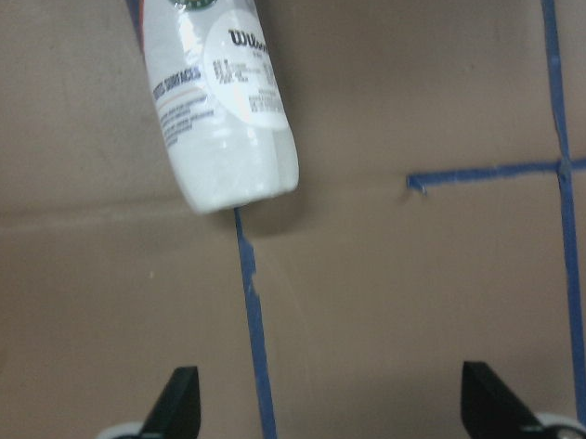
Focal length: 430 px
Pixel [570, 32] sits 11.9 inches from the camera.
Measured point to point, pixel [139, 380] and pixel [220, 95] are 8.1 inches apart.
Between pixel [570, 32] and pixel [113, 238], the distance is 14.0 inches.
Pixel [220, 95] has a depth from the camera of 8.8 inches.
